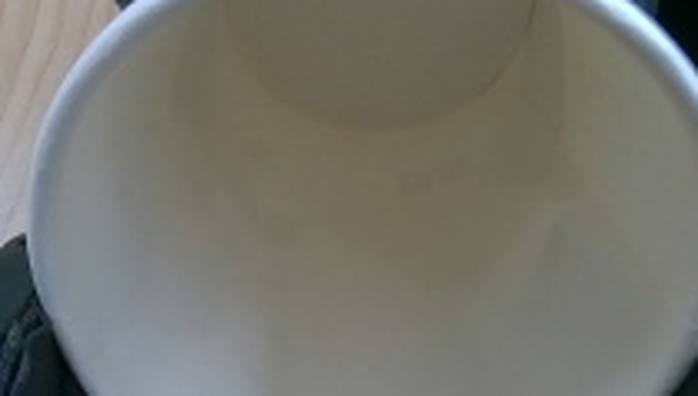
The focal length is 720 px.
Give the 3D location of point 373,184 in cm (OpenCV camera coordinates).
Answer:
(0.4, -0.2, 12.1)

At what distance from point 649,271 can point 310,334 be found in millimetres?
42

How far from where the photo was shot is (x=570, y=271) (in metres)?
0.090

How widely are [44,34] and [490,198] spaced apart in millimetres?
215

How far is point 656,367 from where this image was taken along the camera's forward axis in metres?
0.077

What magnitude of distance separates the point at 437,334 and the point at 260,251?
0.027m

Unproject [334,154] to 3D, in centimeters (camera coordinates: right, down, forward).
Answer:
(-0.3, -0.7, 12.5)

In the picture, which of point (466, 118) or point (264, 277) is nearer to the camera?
point (264, 277)

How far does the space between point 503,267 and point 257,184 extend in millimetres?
38

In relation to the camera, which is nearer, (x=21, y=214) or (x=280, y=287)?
(x=280, y=287)

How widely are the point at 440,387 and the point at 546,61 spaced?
46mm

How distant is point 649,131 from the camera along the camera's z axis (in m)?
0.077

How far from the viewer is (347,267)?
10.7 centimetres

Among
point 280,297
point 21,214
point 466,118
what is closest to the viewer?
point 280,297

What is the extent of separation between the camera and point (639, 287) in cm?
8.1

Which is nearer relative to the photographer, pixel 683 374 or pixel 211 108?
pixel 683 374

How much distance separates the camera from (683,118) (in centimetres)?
6.7

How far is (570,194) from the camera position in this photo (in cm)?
9.5

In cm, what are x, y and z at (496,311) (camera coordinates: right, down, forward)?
(1.9, 1.5, 9.6)

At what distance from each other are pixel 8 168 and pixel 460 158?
165mm

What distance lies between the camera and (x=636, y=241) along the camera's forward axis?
8.2 centimetres

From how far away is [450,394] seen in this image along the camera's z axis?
92 millimetres

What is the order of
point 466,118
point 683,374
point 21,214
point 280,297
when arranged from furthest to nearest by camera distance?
point 21,214 → point 466,118 → point 280,297 → point 683,374
